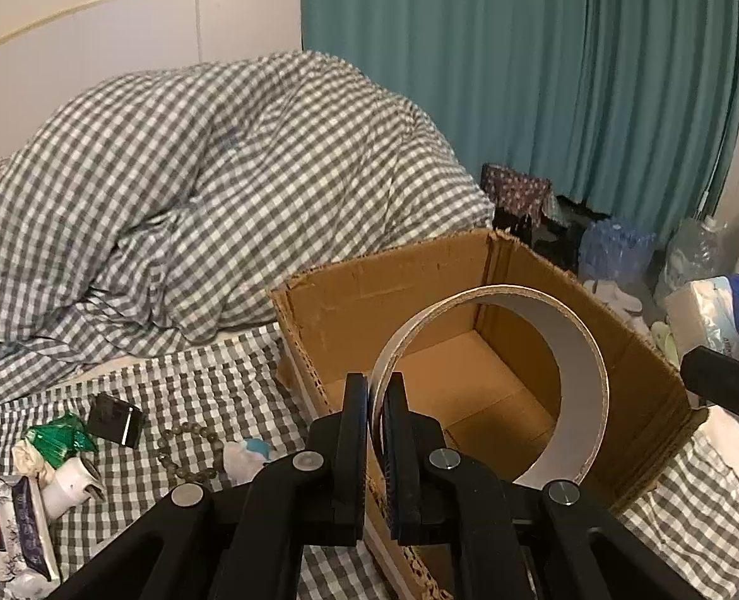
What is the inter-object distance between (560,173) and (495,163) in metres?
0.50

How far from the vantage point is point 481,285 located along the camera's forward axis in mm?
409

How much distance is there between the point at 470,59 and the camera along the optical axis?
1.40m

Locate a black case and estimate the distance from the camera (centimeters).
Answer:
(115, 419), 33.4 centimeters

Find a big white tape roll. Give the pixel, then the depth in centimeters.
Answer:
[580,397], 13.3 centimeters

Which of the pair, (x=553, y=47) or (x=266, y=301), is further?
(x=553, y=47)

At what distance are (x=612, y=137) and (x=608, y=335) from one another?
203.9 centimetres

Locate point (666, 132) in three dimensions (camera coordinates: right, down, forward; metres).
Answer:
(1.479, -0.813, 1.377)

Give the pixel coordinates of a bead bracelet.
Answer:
(183, 453)

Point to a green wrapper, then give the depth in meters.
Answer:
(56,433), 0.301 meters

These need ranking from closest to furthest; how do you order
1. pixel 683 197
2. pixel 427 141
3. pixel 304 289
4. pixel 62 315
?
pixel 304 289 → pixel 62 315 → pixel 427 141 → pixel 683 197

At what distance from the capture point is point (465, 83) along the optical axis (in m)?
1.47

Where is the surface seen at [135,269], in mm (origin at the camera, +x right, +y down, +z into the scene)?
(-266, -32, 385)

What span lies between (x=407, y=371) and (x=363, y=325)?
0.08 metres

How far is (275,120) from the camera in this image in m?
0.46

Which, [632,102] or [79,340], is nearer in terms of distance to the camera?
[79,340]

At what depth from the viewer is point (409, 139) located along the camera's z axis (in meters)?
0.53

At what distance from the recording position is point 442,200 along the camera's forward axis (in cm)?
51.4

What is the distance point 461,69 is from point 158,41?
1198 millimetres

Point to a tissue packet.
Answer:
(13, 523)

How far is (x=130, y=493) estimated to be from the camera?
0.991 ft

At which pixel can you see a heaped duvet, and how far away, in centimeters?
[209, 194], 40.5 centimeters

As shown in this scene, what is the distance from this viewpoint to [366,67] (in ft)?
4.07
